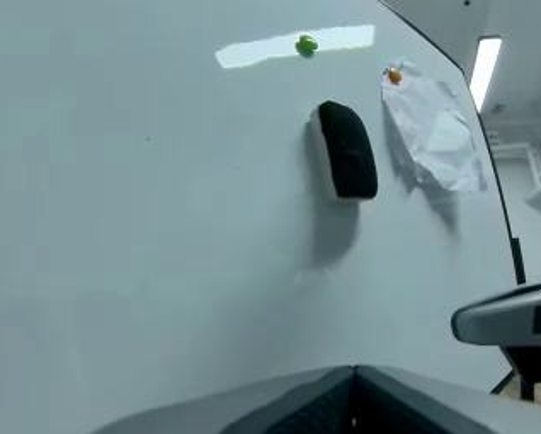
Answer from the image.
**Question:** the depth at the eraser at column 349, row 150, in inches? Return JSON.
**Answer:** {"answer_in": 9.9}

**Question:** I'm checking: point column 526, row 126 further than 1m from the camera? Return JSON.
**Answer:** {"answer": true}

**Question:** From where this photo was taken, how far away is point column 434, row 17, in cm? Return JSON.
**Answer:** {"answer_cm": 185.3}

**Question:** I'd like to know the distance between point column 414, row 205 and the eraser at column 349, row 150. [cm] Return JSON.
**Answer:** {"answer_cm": 14.1}

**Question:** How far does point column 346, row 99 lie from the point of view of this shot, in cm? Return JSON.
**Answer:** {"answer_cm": 31.9}

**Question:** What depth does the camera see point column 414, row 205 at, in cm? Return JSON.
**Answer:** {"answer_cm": 31.4}

